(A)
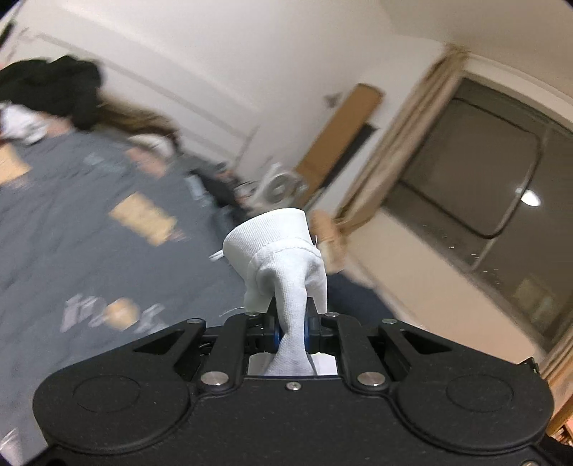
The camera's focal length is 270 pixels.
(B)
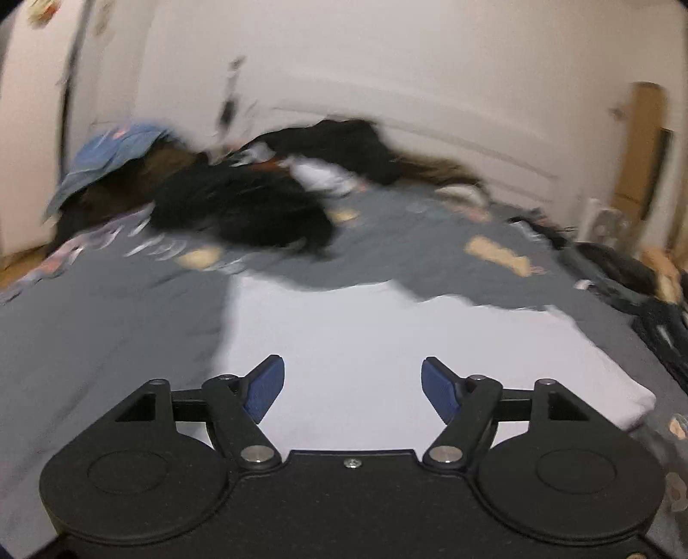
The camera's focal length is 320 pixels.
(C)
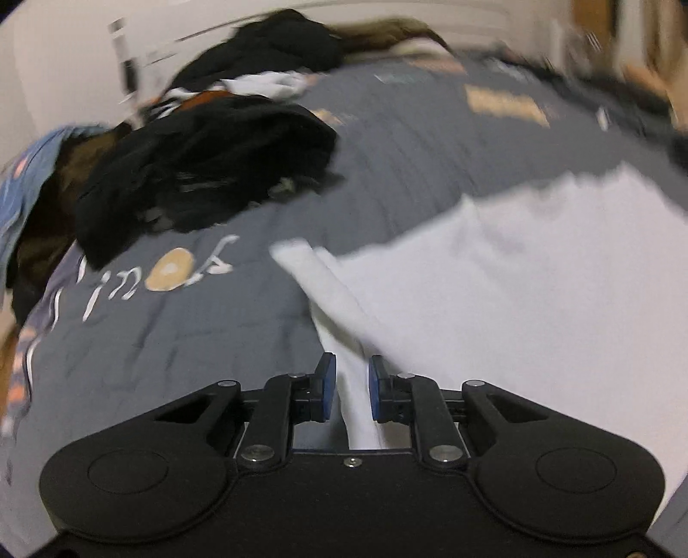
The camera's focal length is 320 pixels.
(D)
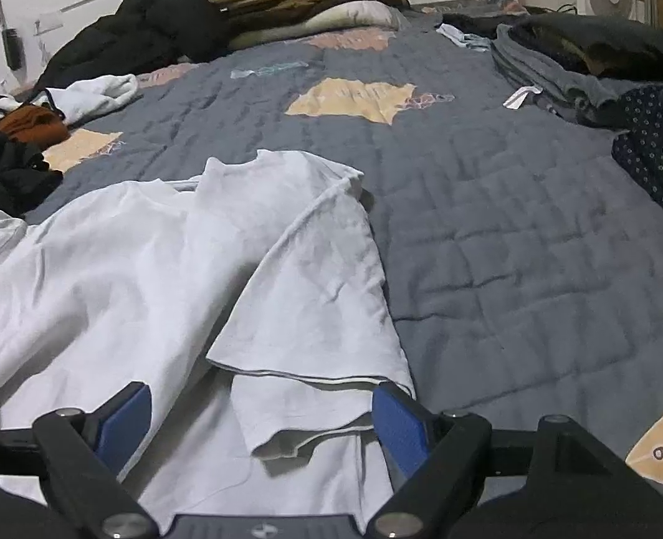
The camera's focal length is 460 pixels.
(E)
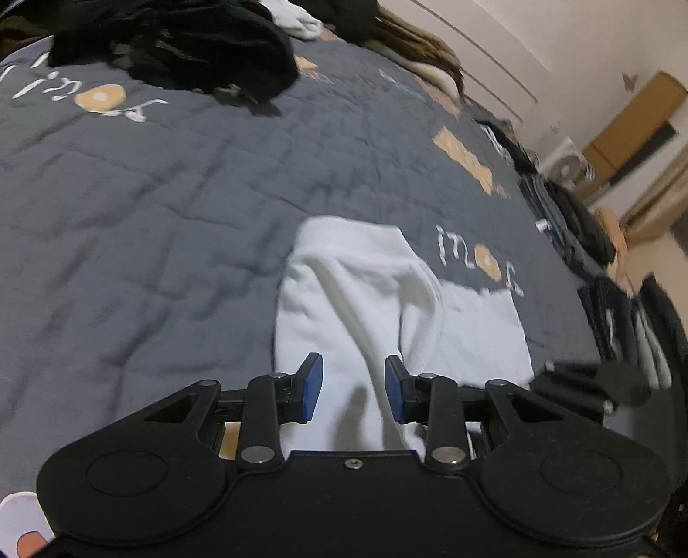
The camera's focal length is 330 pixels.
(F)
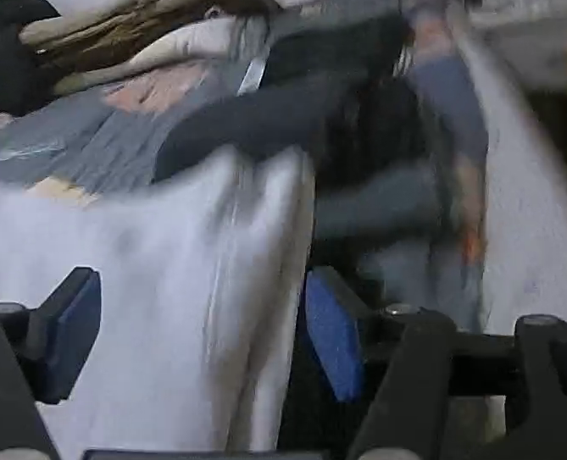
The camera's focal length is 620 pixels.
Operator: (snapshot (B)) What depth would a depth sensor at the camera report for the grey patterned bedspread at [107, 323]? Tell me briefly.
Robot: Close to 0.27 metres.
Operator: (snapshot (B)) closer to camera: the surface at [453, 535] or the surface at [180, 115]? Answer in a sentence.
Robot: The surface at [453, 535] is the nearer one.
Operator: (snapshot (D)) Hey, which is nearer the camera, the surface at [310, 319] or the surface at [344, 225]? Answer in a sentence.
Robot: It's the surface at [310, 319].
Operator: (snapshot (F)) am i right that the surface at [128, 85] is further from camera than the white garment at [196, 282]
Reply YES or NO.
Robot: YES.
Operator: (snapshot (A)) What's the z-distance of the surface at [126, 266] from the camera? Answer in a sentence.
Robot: The depth is 0.53 metres.
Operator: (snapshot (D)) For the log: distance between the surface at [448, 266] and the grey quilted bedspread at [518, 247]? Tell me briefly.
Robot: 0.07 metres or so.
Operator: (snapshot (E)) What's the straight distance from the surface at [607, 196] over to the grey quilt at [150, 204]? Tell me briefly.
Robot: Roughly 2.25 metres in a straight line.
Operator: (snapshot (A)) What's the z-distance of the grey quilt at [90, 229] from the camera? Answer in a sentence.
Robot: That's 0.53 metres.
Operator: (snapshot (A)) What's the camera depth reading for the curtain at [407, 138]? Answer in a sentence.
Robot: It's 1.59 metres away.
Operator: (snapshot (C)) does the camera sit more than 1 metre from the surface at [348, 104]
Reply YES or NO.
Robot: NO.
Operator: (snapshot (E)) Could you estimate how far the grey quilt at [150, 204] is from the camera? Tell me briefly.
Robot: Depth: 0.22 metres.
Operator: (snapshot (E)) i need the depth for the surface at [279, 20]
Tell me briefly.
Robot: Approximately 0.61 metres.
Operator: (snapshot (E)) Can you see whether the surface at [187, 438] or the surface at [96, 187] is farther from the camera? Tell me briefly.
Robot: The surface at [96, 187].
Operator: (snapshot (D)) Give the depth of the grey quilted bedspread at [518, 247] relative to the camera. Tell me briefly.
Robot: About 0.37 metres from the camera.
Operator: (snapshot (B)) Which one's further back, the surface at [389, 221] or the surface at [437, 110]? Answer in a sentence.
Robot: The surface at [437, 110] is further.
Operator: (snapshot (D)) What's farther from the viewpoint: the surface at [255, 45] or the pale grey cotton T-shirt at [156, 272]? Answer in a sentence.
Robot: The surface at [255, 45] is deeper.
